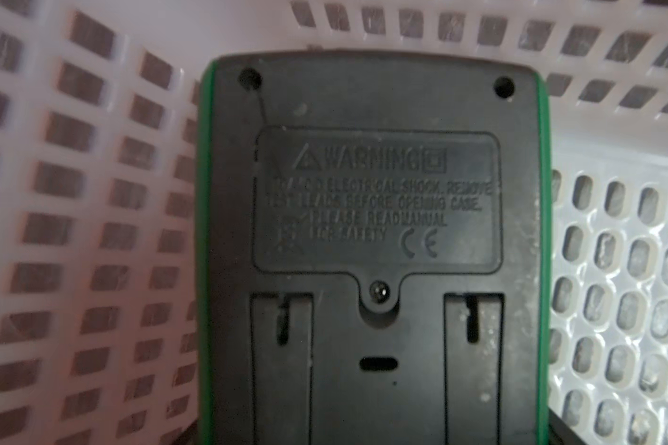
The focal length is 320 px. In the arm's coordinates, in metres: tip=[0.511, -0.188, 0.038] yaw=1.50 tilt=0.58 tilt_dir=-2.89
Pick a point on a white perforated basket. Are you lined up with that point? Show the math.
White perforated basket: pixel (660, 290)
Where the gripper would land: (375, 413)
Error right in the image ~ 0.101 m
Error up in the image ~ 0.031 m
Image right, in the arm's axes = (cos(yaw), sin(yaw)) = (cos(1.50), sin(1.50)) = (0.071, 0.997)
Image up, in the arm's axes = (-sin(yaw), cos(yaw)) = (-0.997, 0.071)
Move = error right * image right + error up * image up = 0.101 * (0.071, 0.997) + 0.031 * (-0.997, 0.071) = (-0.024, 0.103) m
Goal = tip + move = (0.511, -0.188) + (-0.024, 0.103) = (0.487, -0.085) m
Distance to move = sqrt((-0.024)**2 + 0.103**2) = 0.106 m
Lined up (within 0.02 m)? 0.106 >= 0.02, so no
